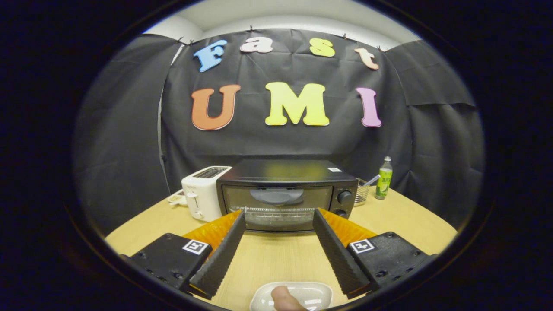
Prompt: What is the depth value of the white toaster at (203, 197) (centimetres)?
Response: roughly 31.8 cm

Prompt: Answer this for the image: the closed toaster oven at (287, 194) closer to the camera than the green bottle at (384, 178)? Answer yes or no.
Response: yes

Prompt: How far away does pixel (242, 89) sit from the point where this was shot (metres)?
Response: roughly 0.690 m

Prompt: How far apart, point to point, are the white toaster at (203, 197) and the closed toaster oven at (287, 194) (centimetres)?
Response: roughly 22.9 cm

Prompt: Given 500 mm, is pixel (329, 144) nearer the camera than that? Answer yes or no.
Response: no

